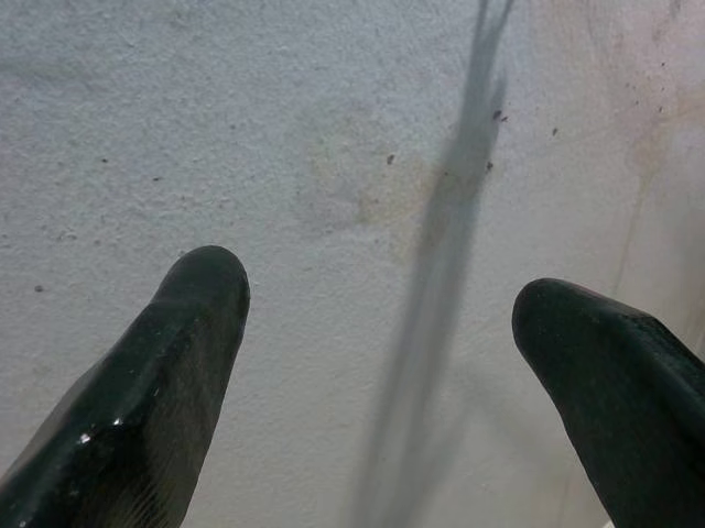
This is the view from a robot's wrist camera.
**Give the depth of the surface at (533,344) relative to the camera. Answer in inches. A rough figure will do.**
4 in

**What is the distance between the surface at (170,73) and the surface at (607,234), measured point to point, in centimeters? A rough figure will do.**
29 cm

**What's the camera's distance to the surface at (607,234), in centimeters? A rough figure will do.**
31 cm

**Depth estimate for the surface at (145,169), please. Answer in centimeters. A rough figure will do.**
14 cm

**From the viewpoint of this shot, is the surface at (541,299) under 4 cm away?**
nope

